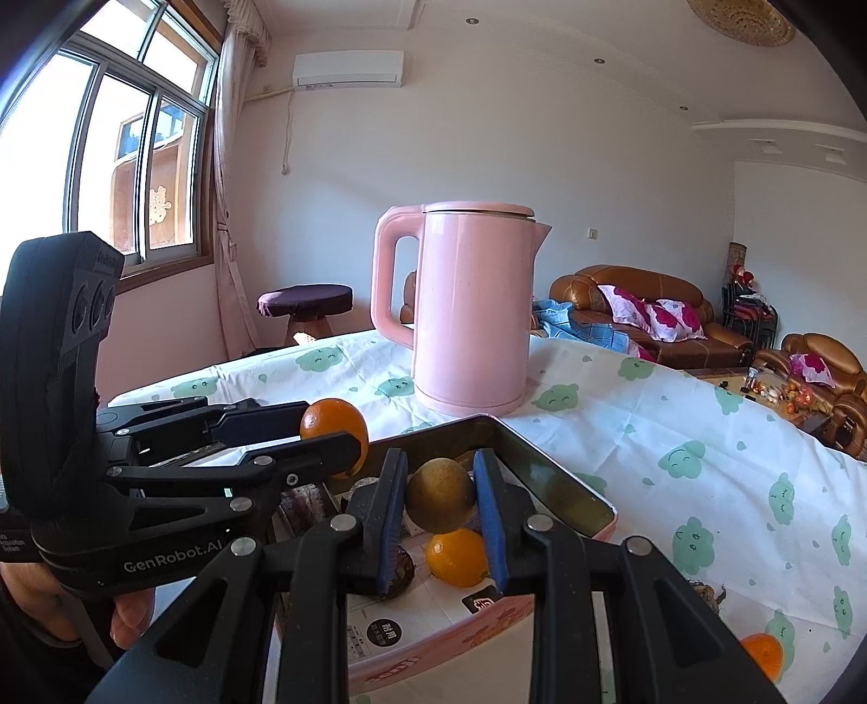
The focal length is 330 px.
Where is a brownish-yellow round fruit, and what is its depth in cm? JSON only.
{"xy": [440, 492], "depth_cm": 10.6}
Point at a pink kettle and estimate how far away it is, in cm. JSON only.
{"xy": [467, 343], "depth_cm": 34.5}
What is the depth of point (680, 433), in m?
0.30
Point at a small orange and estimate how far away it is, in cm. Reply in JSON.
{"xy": [455, 558], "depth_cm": 16.6}
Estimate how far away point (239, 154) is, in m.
1.74
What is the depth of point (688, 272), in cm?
282.6
